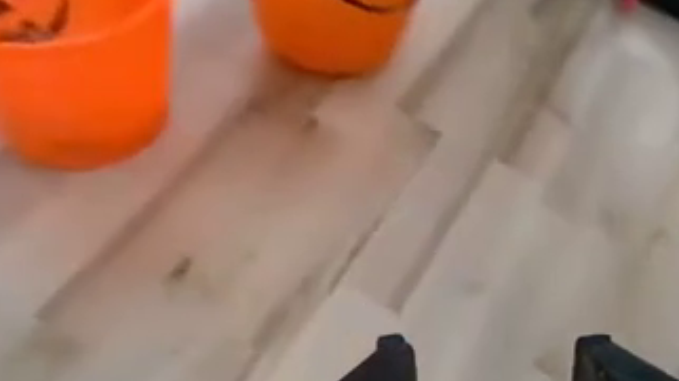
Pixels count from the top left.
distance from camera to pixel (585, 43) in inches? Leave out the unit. 24.1
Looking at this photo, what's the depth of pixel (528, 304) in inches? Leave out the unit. 17.1
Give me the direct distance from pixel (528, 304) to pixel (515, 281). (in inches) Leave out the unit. 0.7
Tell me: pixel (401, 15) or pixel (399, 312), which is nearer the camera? pixel (399, 312)
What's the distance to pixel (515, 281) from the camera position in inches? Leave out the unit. 17.5
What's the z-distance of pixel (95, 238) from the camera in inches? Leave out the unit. 17.3
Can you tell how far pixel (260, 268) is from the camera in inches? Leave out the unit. 17.1
